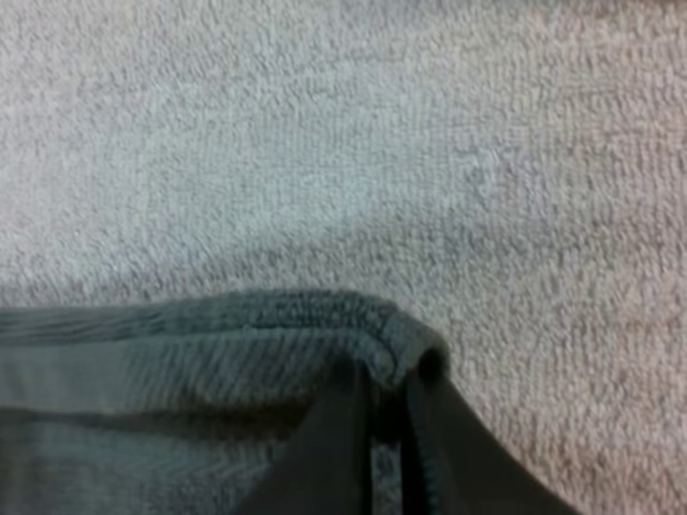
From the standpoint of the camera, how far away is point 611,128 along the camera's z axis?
0.17 m

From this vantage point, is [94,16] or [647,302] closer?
[647,302]

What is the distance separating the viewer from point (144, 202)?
7.94 inches

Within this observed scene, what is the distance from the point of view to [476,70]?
0.590ft

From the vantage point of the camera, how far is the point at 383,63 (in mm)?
187

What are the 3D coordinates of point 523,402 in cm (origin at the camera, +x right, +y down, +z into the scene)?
(4.4, 3.5, 16.7)

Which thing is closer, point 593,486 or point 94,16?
point 593,486

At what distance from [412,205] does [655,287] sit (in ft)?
0.21

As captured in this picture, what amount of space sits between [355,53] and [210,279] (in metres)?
0.08

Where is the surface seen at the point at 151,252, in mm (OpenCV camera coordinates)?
(-60, -5, 199)

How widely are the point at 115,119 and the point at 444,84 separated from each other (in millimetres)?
103

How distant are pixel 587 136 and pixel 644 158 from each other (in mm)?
15

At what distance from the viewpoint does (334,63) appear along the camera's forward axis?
0.19 m

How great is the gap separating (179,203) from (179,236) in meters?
0.01

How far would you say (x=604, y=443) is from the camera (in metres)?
0.16

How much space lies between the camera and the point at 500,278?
172mm

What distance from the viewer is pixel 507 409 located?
16.8 cm

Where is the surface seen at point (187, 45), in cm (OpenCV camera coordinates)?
(-5.1, -6.9, 20.3)

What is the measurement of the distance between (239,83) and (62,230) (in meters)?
0.07

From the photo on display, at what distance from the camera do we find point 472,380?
0.17 meters
